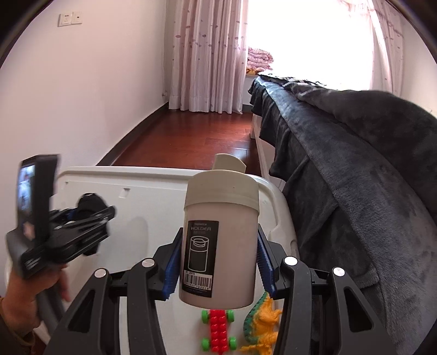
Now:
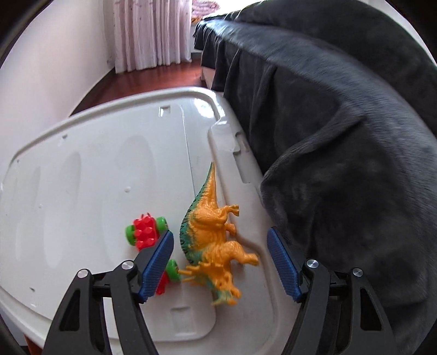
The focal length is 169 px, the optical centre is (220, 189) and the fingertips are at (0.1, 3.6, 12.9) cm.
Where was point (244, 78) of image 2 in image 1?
[306, 190]
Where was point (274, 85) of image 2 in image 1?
[332, 218]
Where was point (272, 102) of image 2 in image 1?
[326, 229]
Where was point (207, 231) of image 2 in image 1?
[264, 326]
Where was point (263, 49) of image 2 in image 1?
[331, 175]
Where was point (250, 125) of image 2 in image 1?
[304, 240]
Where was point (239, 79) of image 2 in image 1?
[300, 183]
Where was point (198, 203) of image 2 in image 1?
[261, 306]
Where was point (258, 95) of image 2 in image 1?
[317, 222]
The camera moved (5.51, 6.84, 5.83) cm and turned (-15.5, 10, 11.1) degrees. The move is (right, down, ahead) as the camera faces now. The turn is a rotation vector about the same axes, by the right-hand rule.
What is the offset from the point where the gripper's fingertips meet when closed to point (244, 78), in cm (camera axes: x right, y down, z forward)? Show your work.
In image 1: (306, 190)
Lens distortion: too large to triangulate
Depth by eye ≈ 20.3 cm
Right of the camera ≈ 3.6 cm
Down from the camera ≈ -16.0 cm
Offset = (right, down, depth) - fingertips = (3.6, -16.0, 20.3) - (0.1, 3.6, 12.9) = (3.5, -19.6, 7.4) cm
If I closed now, would that point be between the fingertips? no
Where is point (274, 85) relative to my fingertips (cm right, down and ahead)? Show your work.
In image 1: (332, 218)
Lens distortion: too large to triangulate
Depth by eye ≈ 14.1 cm
Right of the camera ≈ 5.5 cm
Down from the camera ≈ -10.5 cm
Offset = (right, down, depth) - fingertips = (5.5, -10.5, 14.1) - (0.1, 3.6, 12.9) = (5.4, -14.1, 1.2) cm
If I closed now, would that point be between the fingertips? no
